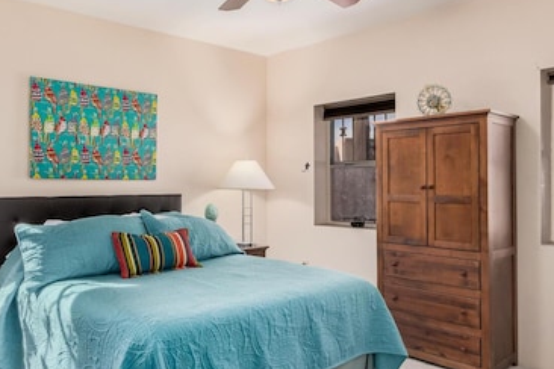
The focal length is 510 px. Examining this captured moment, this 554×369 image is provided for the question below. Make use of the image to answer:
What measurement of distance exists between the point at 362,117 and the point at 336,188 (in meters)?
0.75

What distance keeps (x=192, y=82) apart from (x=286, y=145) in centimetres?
116

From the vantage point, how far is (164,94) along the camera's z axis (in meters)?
4.55

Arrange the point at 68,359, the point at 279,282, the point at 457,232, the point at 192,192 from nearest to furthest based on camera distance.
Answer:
the point at 68,359
the point at 279,282
the point at 457,232
the point at 192,192

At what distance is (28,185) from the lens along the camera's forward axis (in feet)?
12.3

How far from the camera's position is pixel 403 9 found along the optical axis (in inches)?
159

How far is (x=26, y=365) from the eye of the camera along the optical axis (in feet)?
8.99

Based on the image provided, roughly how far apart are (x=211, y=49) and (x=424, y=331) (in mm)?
3174

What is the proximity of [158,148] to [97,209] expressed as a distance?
2.65ft

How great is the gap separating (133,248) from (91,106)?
1.48m

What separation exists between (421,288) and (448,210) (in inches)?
23.6

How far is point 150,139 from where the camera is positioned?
174 inches

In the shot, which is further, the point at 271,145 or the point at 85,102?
the point at 271,145

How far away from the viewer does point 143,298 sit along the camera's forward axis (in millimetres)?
2493

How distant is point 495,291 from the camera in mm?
3411

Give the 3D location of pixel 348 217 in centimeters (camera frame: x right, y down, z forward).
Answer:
(69, 31, 492)

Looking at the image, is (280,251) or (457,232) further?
(280,251)

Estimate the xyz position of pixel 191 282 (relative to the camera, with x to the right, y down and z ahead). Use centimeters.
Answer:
(-49, 56, 291)

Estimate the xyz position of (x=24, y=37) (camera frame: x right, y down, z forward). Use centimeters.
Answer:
(-187, -110, 373)

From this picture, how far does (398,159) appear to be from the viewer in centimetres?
382

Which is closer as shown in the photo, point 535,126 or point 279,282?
point 279,282

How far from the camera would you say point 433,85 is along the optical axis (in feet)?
13.0

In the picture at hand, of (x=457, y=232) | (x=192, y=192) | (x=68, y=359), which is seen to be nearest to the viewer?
(x=68, y=359)
